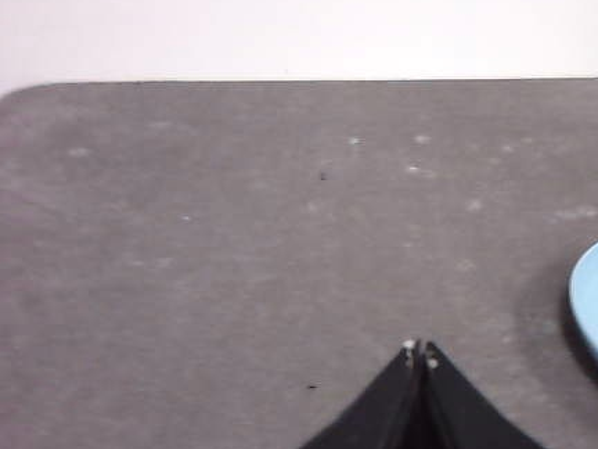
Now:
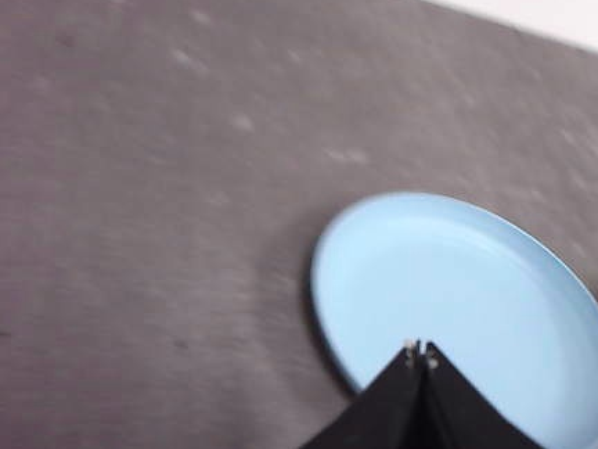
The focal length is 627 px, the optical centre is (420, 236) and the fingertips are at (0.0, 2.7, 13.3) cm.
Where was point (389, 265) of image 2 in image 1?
out of view
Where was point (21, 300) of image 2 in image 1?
[322, 359]
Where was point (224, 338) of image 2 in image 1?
[498, 376]
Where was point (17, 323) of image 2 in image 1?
[322, 377]
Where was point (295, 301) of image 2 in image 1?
[558, 339]
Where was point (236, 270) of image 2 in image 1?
[495, 319]
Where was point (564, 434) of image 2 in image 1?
out of view
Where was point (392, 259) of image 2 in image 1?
out of view
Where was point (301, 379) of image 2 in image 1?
[582, 407]
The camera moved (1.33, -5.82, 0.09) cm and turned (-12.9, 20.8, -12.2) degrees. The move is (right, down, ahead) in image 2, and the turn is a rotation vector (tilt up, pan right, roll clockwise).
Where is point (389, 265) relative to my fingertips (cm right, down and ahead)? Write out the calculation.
Same point in image 1: out of view, so can't triangulate
Estimated depth ≈ 39.6 cm
Right of the camera = (x - centre x) · depth / focal length = (389 - 420) · 39.6 / 627 = -2.0 cm
Down from the camera = (y - centre y) · depth / focal length = (265 - 236) · 39.6 / 627 = 1.8 cm
Offset = (right, down, depth) - fingertips = (-2.0, 1.8, 39.6) - (0.0, 2.7, 13.3) = (-2.0, -0.9, 26.3) cm
Between the fingers? no
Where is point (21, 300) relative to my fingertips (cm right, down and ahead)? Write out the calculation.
Same point in image 1: (322, 359)
Lens distortion: small
Without the rotation = (322, 359) rotated by (12.9, -20.8, 12.2) degrees = (55, 170)
Parallax in y = 170 - 300 = -130 px
Pixels from centre = 170 - 236 = -66 px
Depth = (focal length · move down - pixels from centre · move ahead) / parallax = (627 · (-5.82) - (-66) · 0.09) / (-130) = (-3649.14 - (-5.94)) / (-130) = -3643.2 / (-130) = 28.0 cm
Right of the camera = (x - centre x) · depth / focal length = (21 - 420) · 28.0 / 627 = -17.8 cm
Down from the camera = (y - centre y) · depth / focal length = (300 - 236) · 28.0 / 627 = 2.9 cm
Offset = (right, down, depth) - fingertips = (-17.8, 2.9, 28.0) - (0.0, 2.7, 13.3) = (-17.8, 0.2, 14.7) cm
Between the fingers? no
